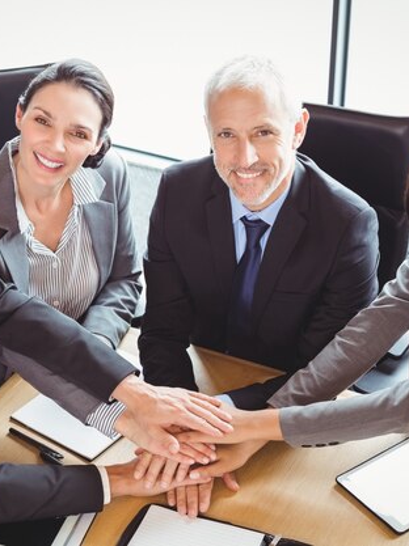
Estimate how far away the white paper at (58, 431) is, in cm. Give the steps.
Endpoints: (22, 406), (105, 451)
Real size ≈ 20.4 cm
Size in the image = √((105 - 22)² + (451 - 406)²) = 94 px
Focal length ≈ 900 px
Distance from the camera = focal length · real size / size in the image = 900 · 20.4 / 94 = 195.3 cm
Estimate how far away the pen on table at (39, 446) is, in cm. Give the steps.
Endpoints: (8, 432), (62, 463)
Real size ≈ 13.0 cm
Size in the image = √((62 - 8)² + (463 - 432)²) = 62 px
Distance from the camera = focal length · real size / size in the image = 900 · 13.0 / 62 = 188.7 cm
